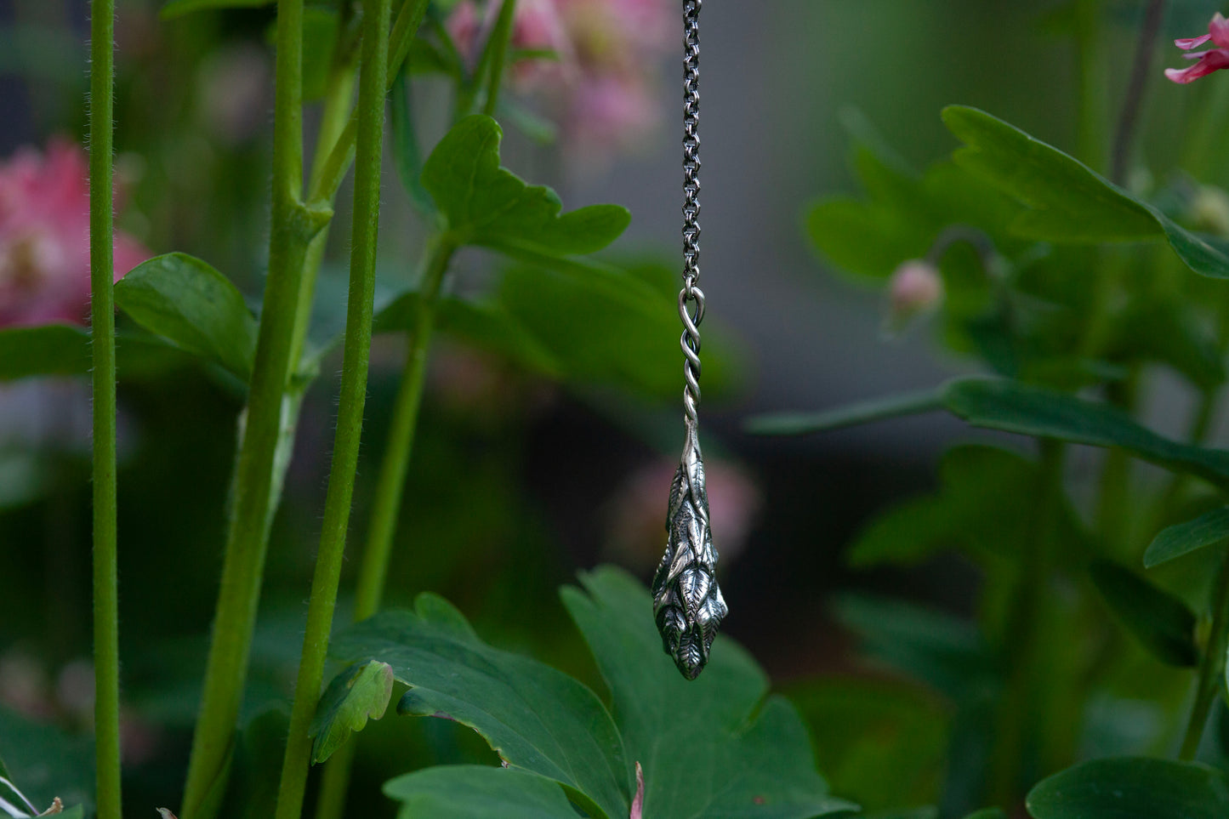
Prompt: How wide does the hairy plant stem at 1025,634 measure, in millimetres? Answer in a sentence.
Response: The physical width of the hairy plant stem at 1025,634 comes out to 5 mm.

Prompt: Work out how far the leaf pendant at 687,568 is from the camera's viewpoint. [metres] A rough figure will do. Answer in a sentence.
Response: The leaf pendant at 687,568 is at a depth of 0.16 m.

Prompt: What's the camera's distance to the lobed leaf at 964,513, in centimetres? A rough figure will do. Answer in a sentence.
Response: The lobed leaf at 964,513 sits 24 cm from the camera.

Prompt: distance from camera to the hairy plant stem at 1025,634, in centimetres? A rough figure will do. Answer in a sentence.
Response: In this image, the depth of the hairy plant stem at 1025,634 is roughly 23 cm.

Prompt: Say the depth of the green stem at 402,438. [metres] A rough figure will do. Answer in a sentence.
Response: The green stem at 402,438 sits 0.19 m from the camera.

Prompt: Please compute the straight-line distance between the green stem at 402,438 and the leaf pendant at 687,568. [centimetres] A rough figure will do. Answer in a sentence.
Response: A straight line from the green stem at 402,438 to the leaf pendant at 687,568 would be 5 cm long.

